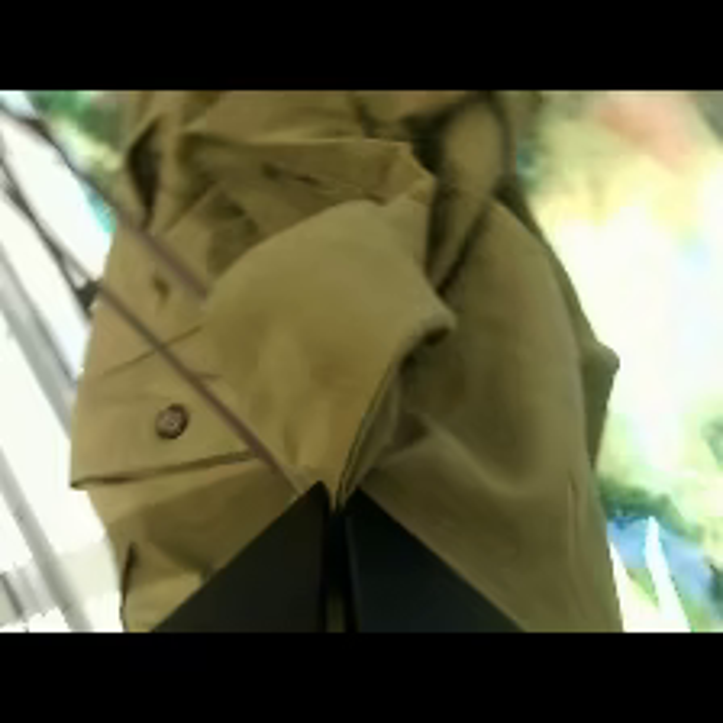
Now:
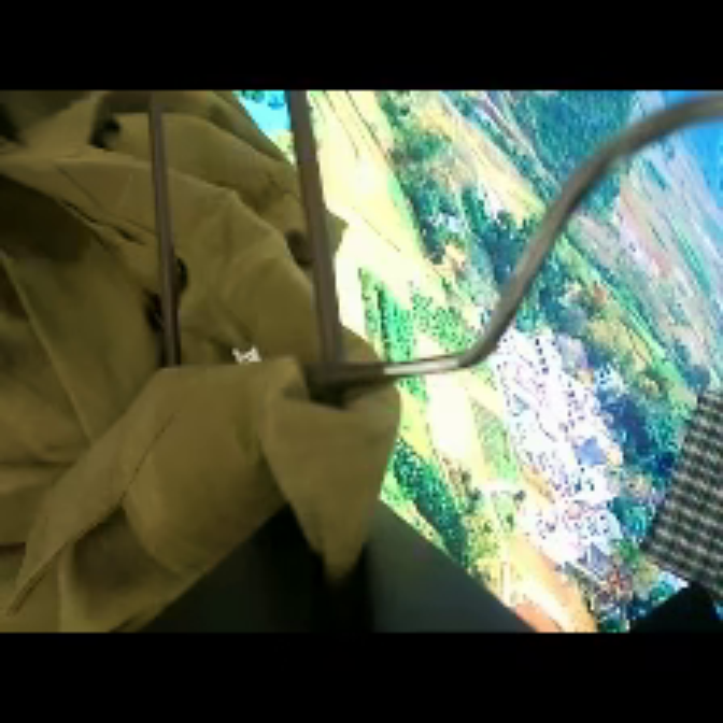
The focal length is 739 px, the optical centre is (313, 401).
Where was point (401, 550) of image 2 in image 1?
on the gripper
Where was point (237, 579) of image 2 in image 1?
on the gripper
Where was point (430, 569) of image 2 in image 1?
on the gripper
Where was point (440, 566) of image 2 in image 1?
on the gripper
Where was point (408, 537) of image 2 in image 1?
on the gripper
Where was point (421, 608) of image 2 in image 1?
on the gripper
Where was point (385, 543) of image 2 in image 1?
on the gripper
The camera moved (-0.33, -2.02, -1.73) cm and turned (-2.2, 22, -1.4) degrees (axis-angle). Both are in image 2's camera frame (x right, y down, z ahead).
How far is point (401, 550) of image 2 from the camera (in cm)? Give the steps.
Same point in image 1: it moves with the camera, so can't triangulate
Depth by eye ≈ 12.7 cm
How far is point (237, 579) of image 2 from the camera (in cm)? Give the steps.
Same point in image 1: it moves with the camera, so can't triangulate
Depth by eye ≈ 11.6 cm
